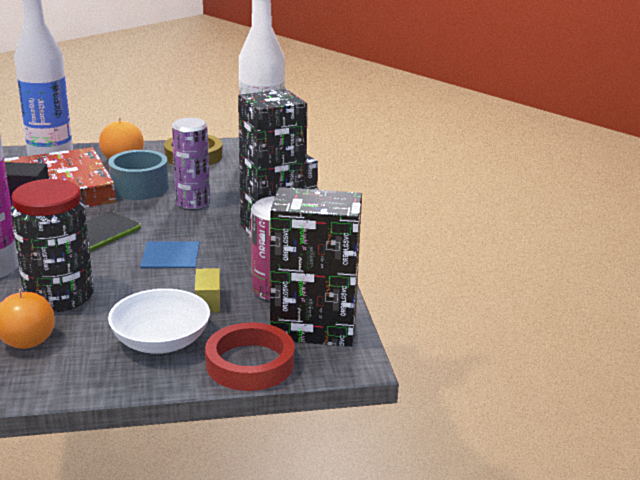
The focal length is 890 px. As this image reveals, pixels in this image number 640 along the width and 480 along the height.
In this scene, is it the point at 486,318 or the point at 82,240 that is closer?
the point at 82,240

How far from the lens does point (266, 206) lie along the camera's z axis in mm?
1105

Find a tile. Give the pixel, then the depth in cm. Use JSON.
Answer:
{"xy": [170, 254], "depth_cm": 123.8}

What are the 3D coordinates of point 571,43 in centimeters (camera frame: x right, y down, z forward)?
(100.0, -78.1, 354.3)

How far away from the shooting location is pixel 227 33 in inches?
186.15

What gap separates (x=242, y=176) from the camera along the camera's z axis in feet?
4.21

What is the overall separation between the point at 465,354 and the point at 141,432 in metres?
0.78

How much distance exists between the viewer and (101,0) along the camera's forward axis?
4.60m

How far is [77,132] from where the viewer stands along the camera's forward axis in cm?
337.1

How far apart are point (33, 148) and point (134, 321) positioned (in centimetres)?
55.0

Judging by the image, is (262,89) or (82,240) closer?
(82,240)

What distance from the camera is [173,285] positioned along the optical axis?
3.833 feet

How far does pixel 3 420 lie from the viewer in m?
0.93

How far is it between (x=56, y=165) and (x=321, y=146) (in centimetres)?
193.2

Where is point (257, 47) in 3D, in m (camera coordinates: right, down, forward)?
(-0.100, -0.308, 1.428)

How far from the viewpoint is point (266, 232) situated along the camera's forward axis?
3.574 ft

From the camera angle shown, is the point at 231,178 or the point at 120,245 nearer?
the point at 120,245

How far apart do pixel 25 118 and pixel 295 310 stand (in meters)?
0.69
